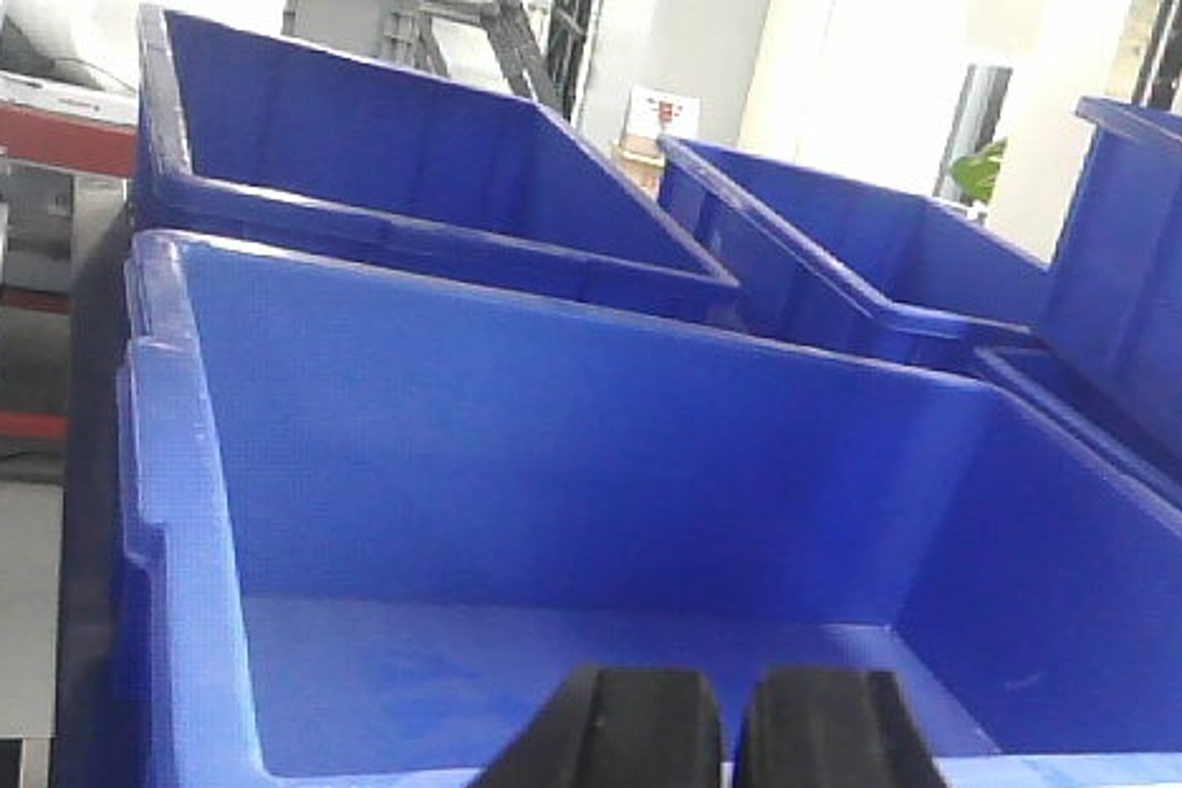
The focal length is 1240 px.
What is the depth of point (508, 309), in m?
0.590
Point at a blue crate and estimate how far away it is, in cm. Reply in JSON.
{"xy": [284, 142], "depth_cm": 104.7}
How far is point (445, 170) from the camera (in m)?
1.102
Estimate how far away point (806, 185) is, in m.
1.220
